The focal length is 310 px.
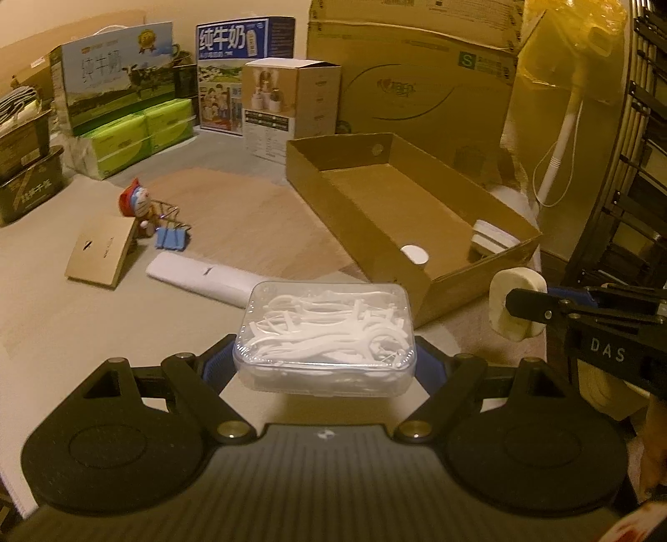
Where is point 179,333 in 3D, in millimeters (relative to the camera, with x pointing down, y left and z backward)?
(64, 134, -260)

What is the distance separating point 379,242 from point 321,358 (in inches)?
7.34

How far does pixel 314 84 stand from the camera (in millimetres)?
468

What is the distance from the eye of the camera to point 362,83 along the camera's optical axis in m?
0.513

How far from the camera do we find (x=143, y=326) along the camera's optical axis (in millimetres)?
259

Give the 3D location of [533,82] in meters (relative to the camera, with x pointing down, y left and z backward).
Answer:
(-0.532, -0.611, -0.641)

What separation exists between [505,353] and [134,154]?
700mm

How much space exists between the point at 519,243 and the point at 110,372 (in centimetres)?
38.0

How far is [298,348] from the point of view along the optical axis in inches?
5.13

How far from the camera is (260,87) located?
1.544ft

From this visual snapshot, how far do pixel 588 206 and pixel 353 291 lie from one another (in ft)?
4.086

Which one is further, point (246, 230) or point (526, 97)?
point (526, 97)

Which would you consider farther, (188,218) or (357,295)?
(188,218)

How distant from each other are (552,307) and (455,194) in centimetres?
34.3

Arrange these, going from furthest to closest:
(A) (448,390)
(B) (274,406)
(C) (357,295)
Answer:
(B) (274,406), (C) (357,295), (A) (448,390)

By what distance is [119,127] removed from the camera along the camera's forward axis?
1.514 ft

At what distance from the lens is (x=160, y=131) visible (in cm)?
55.5

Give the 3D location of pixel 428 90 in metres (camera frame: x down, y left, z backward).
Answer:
(-0.305, -0.183, -0.464)

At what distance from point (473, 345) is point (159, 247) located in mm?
369

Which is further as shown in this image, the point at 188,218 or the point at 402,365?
the point at 188,218

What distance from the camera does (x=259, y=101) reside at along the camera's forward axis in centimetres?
49.1

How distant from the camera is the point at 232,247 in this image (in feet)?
1.168

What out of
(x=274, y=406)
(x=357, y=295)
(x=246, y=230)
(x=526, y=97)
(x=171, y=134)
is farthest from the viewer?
(x=526, y=97)
